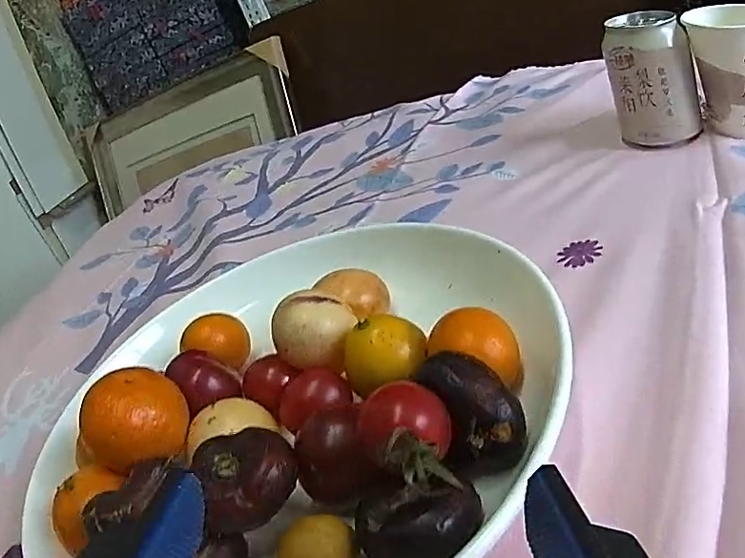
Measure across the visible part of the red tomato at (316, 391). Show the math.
Real size ~ 3.0 cm
Opposite edges: (277, 412), (342, 378)
Apparent size = sqrt((342 - 277)**2 + (412 - 378)**2) = 73 px
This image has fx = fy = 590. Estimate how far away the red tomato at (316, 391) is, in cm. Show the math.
Depth = focal length * real size / apparent size = 590 * 3.0 / 73 = 24.2 cm
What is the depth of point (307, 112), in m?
1.269
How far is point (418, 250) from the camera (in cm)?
30.6
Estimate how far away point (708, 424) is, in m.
0.182
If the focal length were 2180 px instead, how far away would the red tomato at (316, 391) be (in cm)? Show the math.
Depth = focal length * real size / apparent size = 2180 * 3.0 / 73 = 89.6 cm
